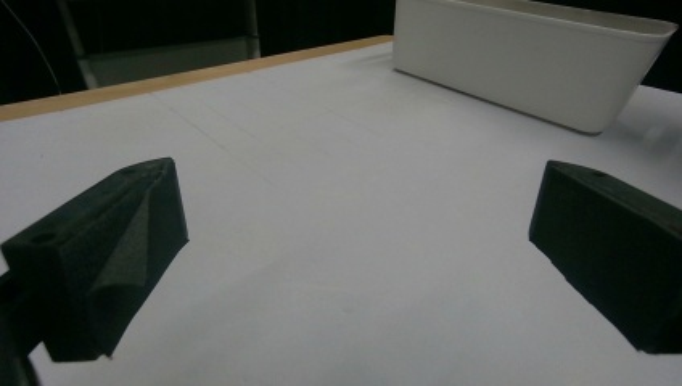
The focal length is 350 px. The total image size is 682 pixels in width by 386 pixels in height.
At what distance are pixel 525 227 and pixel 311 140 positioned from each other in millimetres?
182

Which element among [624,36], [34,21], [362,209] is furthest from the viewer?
[34,21]

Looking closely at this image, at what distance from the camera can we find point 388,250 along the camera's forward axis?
20.7cm

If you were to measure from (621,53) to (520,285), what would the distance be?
0.808 feet

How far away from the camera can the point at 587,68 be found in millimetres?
317

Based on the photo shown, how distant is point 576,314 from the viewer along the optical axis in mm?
178

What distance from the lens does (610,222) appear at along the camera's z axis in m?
0.070

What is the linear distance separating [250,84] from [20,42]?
4.744ft

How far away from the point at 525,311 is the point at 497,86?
28.0 centimetres

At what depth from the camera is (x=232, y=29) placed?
175.8 cm

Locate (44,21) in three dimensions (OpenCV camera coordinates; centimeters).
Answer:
(-109.1, -63.1, 127.4)

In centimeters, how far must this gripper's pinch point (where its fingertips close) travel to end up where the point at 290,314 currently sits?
9.2

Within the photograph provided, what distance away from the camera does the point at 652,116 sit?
1.336 ft

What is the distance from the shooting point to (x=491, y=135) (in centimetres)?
33.9

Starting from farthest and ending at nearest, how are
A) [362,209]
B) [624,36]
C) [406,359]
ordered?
[624,36] > [362,209] > [406,359]

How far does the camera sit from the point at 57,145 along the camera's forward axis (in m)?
0.277

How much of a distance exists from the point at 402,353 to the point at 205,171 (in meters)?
0.189

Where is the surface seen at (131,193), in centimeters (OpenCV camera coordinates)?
(-4.1, 0.0, 6.8)

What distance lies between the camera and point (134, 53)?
151.4cm

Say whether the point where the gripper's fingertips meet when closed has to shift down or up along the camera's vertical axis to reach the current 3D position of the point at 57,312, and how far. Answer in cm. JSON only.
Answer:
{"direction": "down", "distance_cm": 2.3}

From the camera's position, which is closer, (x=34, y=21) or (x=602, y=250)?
(x=602, y=250)

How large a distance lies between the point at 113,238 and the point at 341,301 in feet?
0.426

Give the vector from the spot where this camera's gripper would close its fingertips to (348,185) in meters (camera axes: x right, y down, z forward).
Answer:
(0.000, -0.001, 0.150)

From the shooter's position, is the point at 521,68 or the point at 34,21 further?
the point at 34,21

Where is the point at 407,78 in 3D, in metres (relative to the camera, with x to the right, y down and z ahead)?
(0.088, -0.153, 0.462)

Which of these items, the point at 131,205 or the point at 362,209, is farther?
the point at 362,209

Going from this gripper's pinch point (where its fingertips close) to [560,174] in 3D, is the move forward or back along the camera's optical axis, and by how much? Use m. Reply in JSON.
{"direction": "back", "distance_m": 0.026}
